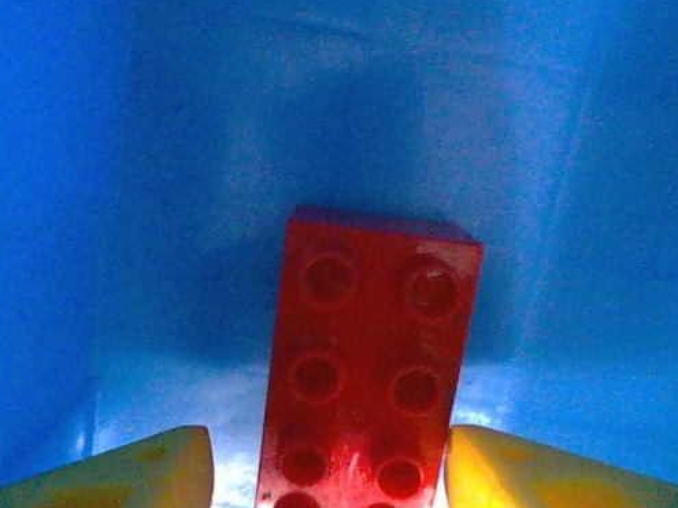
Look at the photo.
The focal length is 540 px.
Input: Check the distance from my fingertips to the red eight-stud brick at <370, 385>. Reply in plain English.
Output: Straight-line range from the fingertips to the red eight-stud brick at <370, 385>: 18mm.
